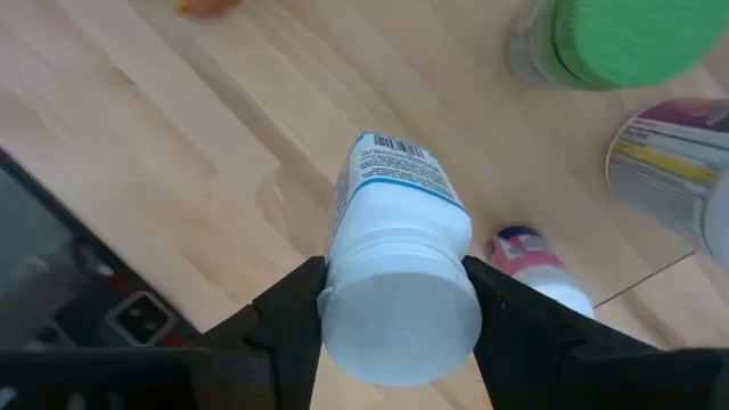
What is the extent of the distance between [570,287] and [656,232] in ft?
0.349

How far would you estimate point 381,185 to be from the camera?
104 mm

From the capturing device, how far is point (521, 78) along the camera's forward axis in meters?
0.203

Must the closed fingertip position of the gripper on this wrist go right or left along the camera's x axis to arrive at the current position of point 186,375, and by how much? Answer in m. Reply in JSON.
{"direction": "left", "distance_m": 0.027}

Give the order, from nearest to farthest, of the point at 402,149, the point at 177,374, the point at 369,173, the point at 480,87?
the point at 177,374 < the point at 369,173 < the point at 402,149 < the point at 480,87

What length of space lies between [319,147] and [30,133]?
0.296 m

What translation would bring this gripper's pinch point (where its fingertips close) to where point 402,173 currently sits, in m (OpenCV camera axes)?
(0.002, -0.029, 0.003)

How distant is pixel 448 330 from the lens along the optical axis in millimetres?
87

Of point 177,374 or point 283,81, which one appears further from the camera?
point 283,81

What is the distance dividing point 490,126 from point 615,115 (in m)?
0.068

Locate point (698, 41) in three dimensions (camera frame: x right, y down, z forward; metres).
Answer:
(0.101, -0.050, 0.110)

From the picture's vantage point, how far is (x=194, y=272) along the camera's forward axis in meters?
0.353

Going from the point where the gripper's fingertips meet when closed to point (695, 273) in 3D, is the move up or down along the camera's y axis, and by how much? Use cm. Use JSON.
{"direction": "down", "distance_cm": 3.0}

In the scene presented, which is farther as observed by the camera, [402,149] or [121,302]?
[121,302]

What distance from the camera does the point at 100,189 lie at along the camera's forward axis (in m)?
0.342

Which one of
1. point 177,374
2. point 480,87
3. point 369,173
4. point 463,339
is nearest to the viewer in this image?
point 177,374

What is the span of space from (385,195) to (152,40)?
283mm

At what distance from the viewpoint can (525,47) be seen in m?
0.175

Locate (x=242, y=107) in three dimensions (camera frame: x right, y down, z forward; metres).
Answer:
(-0.095, -0.080, 0.290)

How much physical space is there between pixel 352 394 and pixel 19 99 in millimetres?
412

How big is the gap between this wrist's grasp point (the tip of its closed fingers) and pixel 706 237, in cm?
11.5

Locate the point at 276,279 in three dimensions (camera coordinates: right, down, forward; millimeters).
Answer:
(-79, 65, 338)

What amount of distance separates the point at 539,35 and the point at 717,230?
95mm

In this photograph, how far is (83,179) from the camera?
0.342 metres

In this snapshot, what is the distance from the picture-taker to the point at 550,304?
0.243 ft

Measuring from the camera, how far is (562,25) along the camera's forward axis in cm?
12.1

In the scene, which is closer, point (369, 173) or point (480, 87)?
point (369, 173)
